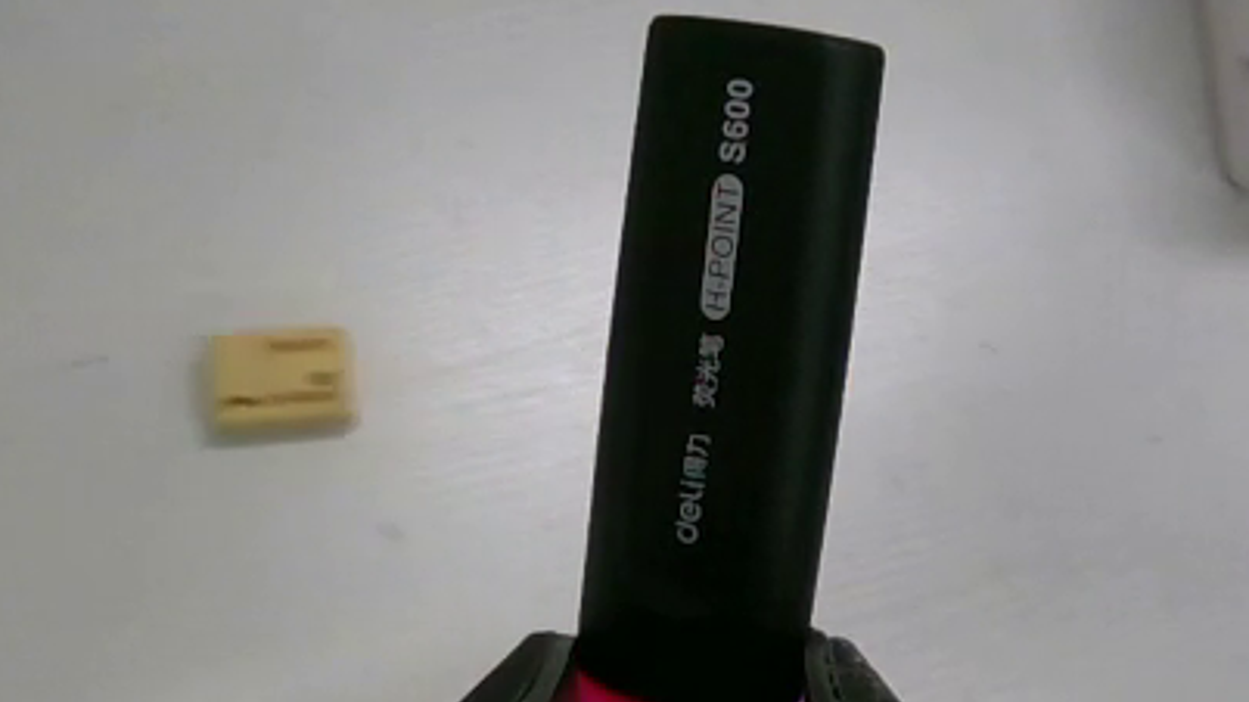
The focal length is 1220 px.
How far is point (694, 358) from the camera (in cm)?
12.6
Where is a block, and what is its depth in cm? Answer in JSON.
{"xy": [281, 380], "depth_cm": 28.7}
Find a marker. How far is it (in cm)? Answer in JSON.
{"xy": [731, 324], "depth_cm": 12.4}
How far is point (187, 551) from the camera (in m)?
0.29
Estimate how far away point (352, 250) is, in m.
0.31
